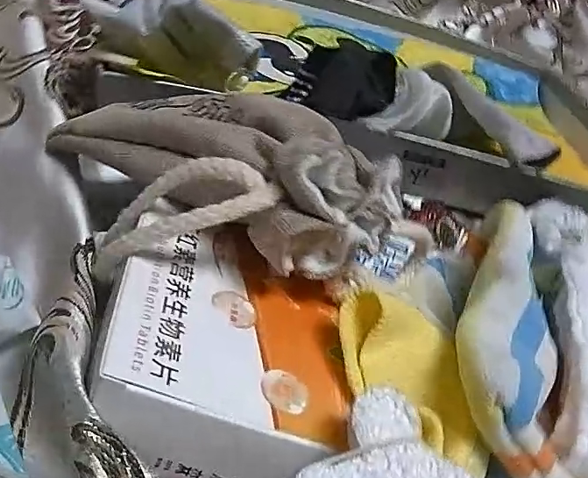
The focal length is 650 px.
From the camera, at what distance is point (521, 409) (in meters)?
0.16

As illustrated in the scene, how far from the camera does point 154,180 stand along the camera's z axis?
195 millimetres

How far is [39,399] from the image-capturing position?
149 mm

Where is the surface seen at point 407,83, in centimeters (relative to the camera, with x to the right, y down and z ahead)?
(5.3, -7.7, 31.2)

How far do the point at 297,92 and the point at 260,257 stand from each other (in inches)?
5.91

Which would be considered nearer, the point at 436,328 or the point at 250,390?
the point at 250,390

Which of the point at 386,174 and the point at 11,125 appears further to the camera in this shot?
the point at 11,125

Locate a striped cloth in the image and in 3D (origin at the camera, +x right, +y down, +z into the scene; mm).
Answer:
(509, 331), at (65, 27, 190)

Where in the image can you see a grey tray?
(570, 174)

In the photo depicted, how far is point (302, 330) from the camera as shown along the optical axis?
187 millimetres

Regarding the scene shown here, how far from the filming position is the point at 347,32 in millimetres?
521

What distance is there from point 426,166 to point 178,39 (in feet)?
0.45

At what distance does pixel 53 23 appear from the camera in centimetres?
38.7

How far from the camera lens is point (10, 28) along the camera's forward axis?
12.76 inches

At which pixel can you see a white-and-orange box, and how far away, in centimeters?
(211,358), 16.3 centimeters

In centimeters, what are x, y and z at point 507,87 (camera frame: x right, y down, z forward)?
(18.0, -13.7, 54.3)

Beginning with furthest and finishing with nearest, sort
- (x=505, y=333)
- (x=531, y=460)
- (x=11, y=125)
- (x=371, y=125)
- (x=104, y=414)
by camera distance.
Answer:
(x=371, y=125), (x=11, y=125), (x=505, y=333), (x=531, y=460), (x=104, y=414)

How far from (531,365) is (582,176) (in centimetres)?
31.2

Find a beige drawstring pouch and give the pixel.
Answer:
[255,165]

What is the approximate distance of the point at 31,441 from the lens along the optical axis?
0.14m

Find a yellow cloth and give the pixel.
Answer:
[395,358]
